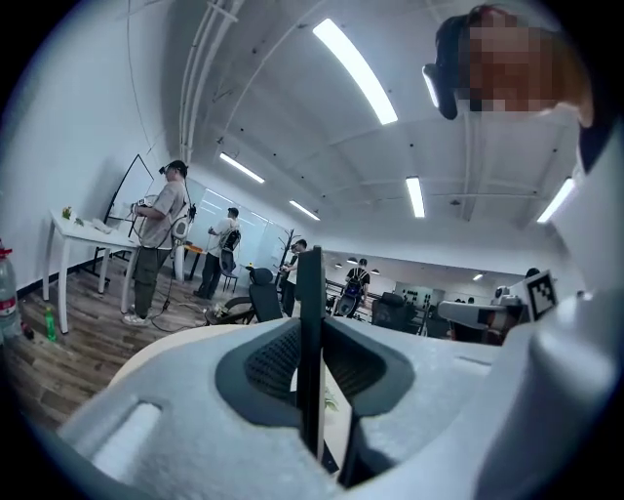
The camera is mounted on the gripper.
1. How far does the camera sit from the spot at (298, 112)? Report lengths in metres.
about 2.16 metres
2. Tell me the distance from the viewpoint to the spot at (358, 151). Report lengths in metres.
about 2.69 metres
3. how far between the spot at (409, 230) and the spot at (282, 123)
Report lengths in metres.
about 4.27 metres
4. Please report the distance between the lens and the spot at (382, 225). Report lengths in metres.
about 4.44 metres
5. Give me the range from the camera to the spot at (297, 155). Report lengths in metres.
about 3.34 metres
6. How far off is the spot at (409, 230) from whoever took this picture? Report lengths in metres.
about 3.84 metres
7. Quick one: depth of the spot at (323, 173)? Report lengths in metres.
about 3.76 metres
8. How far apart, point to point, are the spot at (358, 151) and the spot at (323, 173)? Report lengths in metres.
about 1.25 metres
